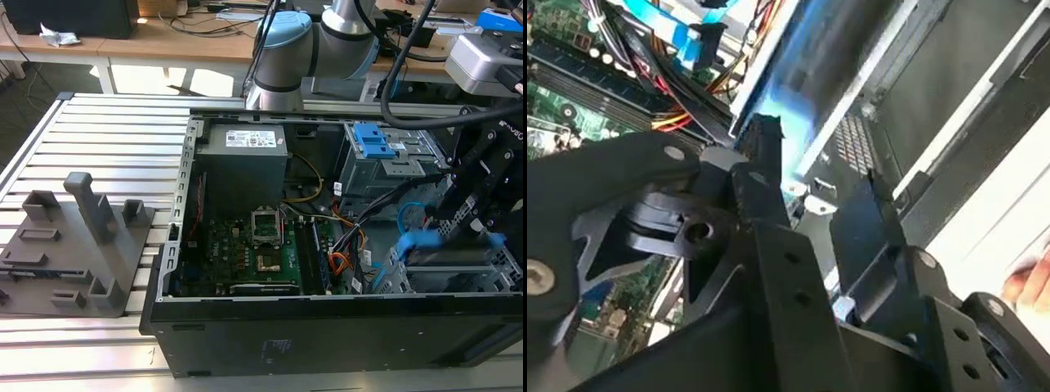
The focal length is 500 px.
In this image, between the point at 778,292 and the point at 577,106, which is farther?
the point at 577,106

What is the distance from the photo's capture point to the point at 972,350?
0.088 meters

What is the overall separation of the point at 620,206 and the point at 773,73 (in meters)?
0.129

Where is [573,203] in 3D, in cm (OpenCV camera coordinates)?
(-3.5, 0.1, 8.1)

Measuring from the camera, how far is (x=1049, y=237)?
435 millimetres

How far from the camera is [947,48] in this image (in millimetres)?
291

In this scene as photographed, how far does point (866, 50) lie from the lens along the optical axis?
201 mm

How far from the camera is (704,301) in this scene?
0.339 ft

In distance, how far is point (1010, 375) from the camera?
0.103 meters

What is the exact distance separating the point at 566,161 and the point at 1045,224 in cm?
42.9

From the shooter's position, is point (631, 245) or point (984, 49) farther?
point (984, 49)

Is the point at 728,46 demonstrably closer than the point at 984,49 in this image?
No

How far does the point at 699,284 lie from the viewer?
10.8 centimetres

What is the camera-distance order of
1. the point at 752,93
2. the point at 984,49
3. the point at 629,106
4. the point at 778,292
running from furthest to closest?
the point at 629,106, the point at 984,49, the point at 752,93, the point at 778,292

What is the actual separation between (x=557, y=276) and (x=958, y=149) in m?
0.169

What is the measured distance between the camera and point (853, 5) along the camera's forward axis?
192 millimetres

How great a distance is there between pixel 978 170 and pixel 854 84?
6.2cm

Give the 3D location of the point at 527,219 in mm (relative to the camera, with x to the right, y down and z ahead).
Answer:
(-39, 3, 73)

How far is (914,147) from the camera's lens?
28.0 centimetres

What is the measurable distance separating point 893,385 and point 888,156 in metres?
0.233

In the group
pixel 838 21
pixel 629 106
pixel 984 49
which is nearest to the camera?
pixel 838 21

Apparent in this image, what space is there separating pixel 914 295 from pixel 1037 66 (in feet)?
0.397

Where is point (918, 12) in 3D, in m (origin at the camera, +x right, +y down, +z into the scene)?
(0.088, -0.123, 0.335)
